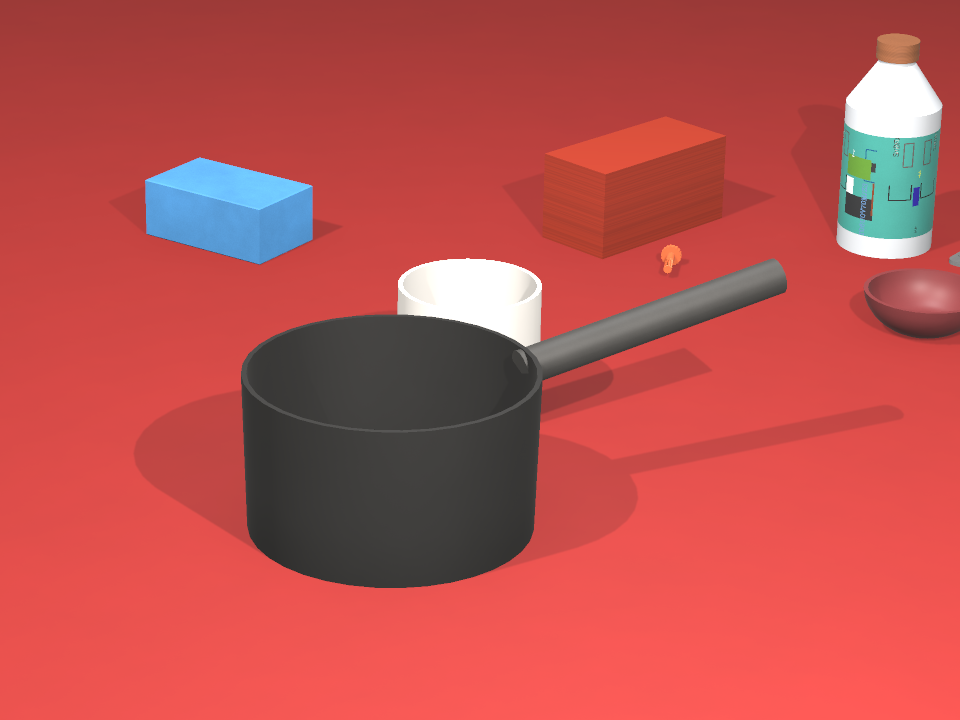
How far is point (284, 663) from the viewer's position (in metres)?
1.602

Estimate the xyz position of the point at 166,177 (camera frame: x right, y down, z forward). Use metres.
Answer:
(-0.223, -0.130, 2.175)

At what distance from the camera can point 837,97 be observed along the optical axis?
8.241 ft

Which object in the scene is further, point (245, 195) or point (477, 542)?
point (245, 195)

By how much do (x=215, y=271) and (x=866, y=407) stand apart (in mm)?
479

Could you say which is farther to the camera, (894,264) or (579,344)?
(894,264)

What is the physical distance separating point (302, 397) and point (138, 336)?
0.250 meters

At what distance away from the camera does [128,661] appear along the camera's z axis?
63.03 inches

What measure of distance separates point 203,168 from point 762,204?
0.415 metres

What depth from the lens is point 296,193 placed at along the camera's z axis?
84.70 inches

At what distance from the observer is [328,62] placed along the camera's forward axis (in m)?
2.574

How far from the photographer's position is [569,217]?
2.171 meters

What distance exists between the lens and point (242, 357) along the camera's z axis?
1.981 m

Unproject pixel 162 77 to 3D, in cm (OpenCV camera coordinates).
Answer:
(-26.2, -23.3, 252.7)

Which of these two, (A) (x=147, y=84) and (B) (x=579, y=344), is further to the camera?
(A) (x=147, y=84)

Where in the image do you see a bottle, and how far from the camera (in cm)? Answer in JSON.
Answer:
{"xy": [890, 156], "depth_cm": 214.0}

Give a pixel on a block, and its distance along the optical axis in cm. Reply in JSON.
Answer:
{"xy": [633, 186], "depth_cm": 215.9}

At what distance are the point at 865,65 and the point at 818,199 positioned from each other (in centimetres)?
34.7

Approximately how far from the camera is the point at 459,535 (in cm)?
168.2
